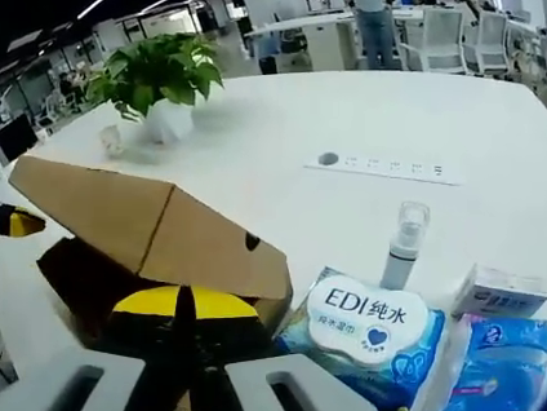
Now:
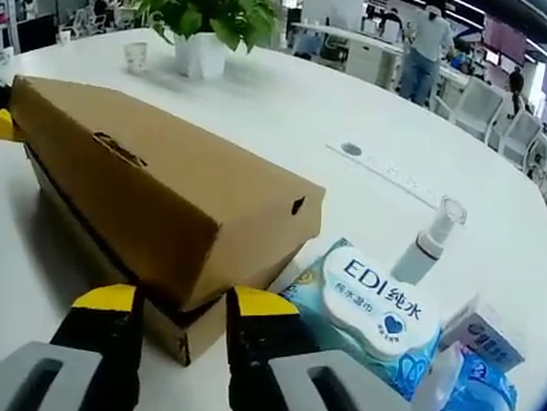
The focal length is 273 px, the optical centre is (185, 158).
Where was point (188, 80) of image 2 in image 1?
[165, 147]
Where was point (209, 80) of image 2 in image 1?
[183, 139]
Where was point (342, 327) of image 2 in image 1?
[331, 352]
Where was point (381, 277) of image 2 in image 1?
[361, 295]
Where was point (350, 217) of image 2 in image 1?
[339, 234]
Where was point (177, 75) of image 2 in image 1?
[153, 145]
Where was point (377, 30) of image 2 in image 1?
[324, 3]
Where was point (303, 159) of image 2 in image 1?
[285, 191]
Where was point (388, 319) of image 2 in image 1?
[372, 333]
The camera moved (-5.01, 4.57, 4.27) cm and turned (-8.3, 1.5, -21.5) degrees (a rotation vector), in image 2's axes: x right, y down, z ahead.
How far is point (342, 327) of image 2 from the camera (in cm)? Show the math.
In image 1: (331, 352)
Lens distortion: too large to triangulate
Depth by eye ≈ 12.5 cm
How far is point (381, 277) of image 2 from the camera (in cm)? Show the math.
In image 1: (361, 295)
Lens distortion: too large to triangulate
Depth by eye ≈ 14.9 cm
